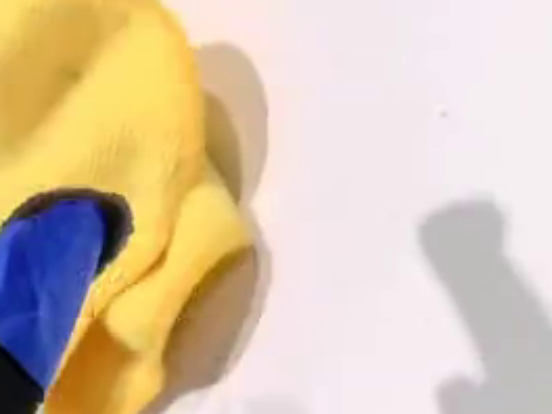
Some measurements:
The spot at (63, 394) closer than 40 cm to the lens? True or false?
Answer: True
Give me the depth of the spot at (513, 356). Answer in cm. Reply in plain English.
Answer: The distance between the lens and the spot at (513, 356) is 19.4 cm.
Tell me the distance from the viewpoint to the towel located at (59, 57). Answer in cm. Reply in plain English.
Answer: The camera is separated from the towel located at (59, 57) by 29.2 cm.
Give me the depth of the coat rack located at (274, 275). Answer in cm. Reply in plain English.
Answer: I can't tell, because I don't see any coat rack.
